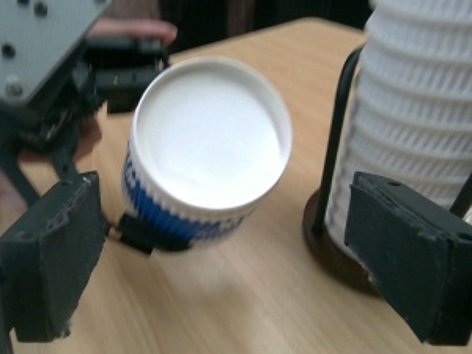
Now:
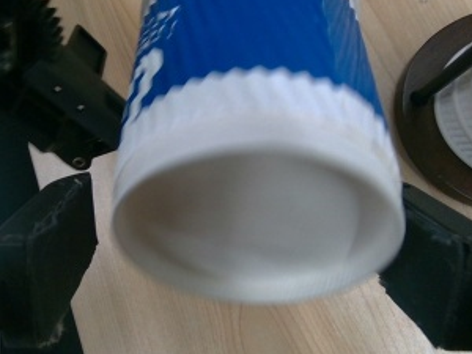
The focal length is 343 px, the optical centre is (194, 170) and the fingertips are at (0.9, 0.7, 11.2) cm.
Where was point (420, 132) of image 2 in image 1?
[327, 251]
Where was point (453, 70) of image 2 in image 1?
[322, 202]
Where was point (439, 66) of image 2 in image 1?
[317, 205]
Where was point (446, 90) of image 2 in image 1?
[328, 218]
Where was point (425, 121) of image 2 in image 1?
[327, 244]
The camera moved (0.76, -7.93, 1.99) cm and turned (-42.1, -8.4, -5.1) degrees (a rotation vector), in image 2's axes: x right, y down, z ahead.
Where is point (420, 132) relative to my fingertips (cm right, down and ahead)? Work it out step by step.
Match in image 1: (327, 251)
Lens distortion: small
With the camera's turn undone = (327, 251) rotated by (42.1, 8.4, 5.1) degrees = (411, -5)
Parallax in y = -5 - 132 = -137 px
Pixels from centre = -5 - 170 = -175 px
Depth = (focal length * move down - pixels from centre * move ahead) / parallax = (343 * (-7.93) - (-175) * 1.99) / (-137) = (-2719.99 - (-348.25)) / (-137) = -2371.74 / (-137) = 17.3 cm
Right of the camera = (x - centre x) * depth / focal length = (420 - 194) * 17.3 / 343 = 11.4 cm
Down from the camera = (y - centre y) * depth / focal length = (132 - 170) * 17.3 / 343 = -1.9 cm
From the fingertips = (right, down, depth) - fingertips = (11.4, -1.9, 17.3) - (0.9, 0.7, 11.2) = (10.5, -2.6, 6.1) cm
Between the fingers? no
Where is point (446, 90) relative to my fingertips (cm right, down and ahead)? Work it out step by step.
Match in image 1: (328, 218)
Lens distortion: small
With the camera's turn undone = (328, 218) rotated by (42.1, 8.4, 5.1) degrees = (432, -50)
Parallax in y = -50 - 90 = -140 px
Pixels from centre = -50 - 170 = -220 px
Depth = (focal length * move down - pixels from centre * move ahead) / parallax = (343 * (-7.93) - (-220) * 1.99) / (-140) = (-2719.99 - (-437.8)) / (-140) = -2282.19 / (-140) = 16.3 cm
Right of the camera ~ 12.1 cm
Down from the camera ~ -3.9 cm
From the fingertips = (right, down, depth) - fingertips = (12.1, -3.9, 16.3) - (0.9, 0.7, 11.2) = (11.2, -4.6, 5.1) cm
Between the fingers? no
